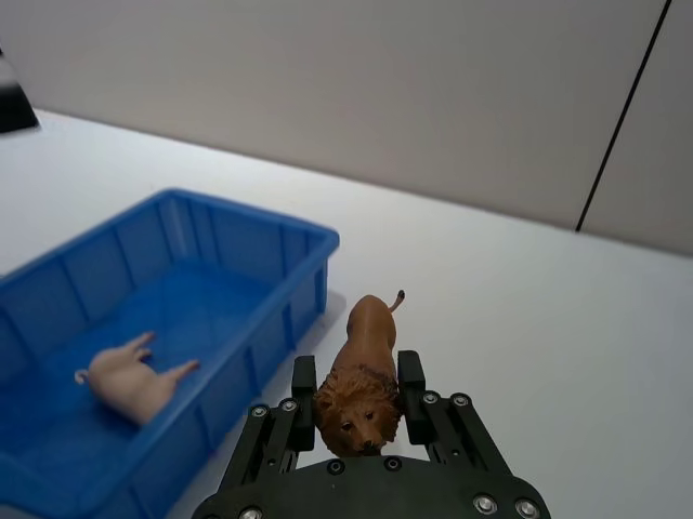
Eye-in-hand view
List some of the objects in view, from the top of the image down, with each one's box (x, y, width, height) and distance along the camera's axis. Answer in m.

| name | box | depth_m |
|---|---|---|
| blue plastic bin | [0, 190, 339, 329] | 0.382 |
| pink pig figurine | [75, 332, 125, 94] | 0.267 |

